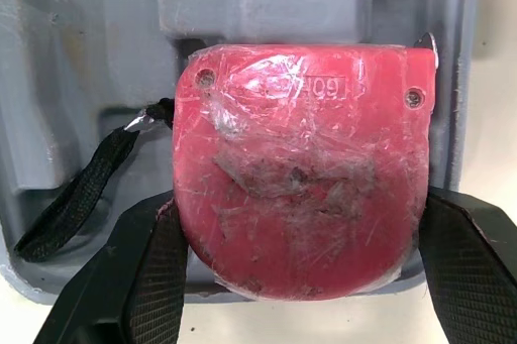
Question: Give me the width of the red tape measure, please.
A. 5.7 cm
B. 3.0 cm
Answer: A

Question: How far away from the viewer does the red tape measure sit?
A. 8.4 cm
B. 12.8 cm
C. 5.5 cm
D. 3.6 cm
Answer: A

